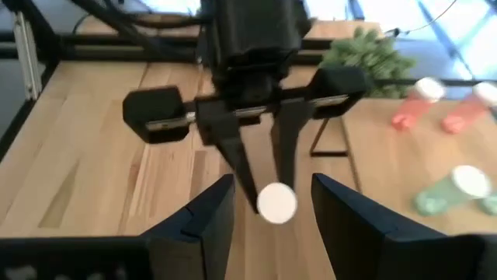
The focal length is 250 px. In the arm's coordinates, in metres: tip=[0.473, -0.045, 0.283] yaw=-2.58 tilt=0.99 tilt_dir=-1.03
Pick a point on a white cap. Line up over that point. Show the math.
White cap: at (470, 179)
Going straight down, the gripper lands at: (251, 276)
Error right in the image ≈ 0.166 m
Error up in the image ≈ 0.043 m
Image right, in the arm's axes = (cos(yaw), sin(yaw)) = (cos(-2.58), sin(-2.58)) = (-0.846, -0.533)
Image up, in the arm's axes = (-sin(yaw), cos(yaw)) = (0.533, -0.846)
Move = error right × image right + error up × image up = 0.166 × (-0.846, -0.533) + 0.043 × (0.533, -0.846) = (-0.118, -0.125) m
New position = tip + move = (0.473, -0.045) + (-0.118, -0.125) = (0.355, -0.170) m
Distance to move = √((-0.118)² + (-0.125)²) = 0.172 m
Lined up before moving (within 0.02 m)? 0.172 ≥ 0.02, so no
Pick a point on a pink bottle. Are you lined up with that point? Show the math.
Pink bottle: at (427, 92)
Going straight down, the gripper lands at: (251, 276)
Error right in the image ≈ 0.168 m
Error up in the image ≈ 0.140 m
Image right, in the arm's axes = (cos(yaw), sin(yaw)) = (cos(-2.58), sin(-2.58)) = (-0.846, -0.533)
Image up, in the arm's axes = (-sin(yaw), cos(yaw)) = (0.533, -0.846)
Move = error right × image right + error up × image up = 0.168 × (-0.846, -0.533) + 0.140 × (0.533, -0.846) = (-0.068, -0.208) m
New position = tip + move = (0.473, -0.045) + (-0.068, -0.208) = (0.405, -0.253) m
Distance to move = √((-0.068)² + (-0.208)²) = 0.219 m
Lined up (within 0.02 m)? 0.219 ≥ 0.02, so no
